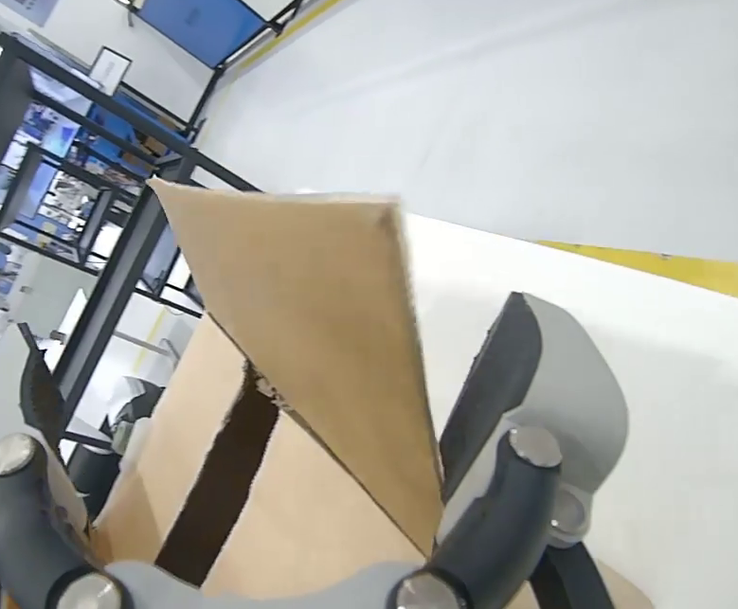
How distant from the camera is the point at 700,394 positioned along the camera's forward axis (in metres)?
0.26

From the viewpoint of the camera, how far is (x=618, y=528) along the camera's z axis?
10.46 inches

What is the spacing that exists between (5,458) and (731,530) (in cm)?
28.7

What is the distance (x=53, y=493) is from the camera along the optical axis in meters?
0.07

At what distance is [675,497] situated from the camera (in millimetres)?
254

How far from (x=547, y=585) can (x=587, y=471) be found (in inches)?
0.79

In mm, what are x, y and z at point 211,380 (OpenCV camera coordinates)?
(-114, 57, 326)

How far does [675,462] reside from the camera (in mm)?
258

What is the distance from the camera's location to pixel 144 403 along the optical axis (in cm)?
148.4

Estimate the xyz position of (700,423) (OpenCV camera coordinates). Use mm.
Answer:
(163, 59, 255)

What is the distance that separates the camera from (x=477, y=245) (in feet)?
1.36

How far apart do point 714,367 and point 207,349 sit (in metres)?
0.32

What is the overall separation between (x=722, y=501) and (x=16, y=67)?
91.2 centimetres

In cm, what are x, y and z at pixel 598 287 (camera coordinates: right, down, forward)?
(14.4, -1.0, 31.8)

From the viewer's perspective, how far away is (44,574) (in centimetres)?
5.7

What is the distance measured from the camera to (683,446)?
25.8 cm

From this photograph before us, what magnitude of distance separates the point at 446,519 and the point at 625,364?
0.826ft

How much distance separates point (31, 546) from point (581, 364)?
0.301 feet
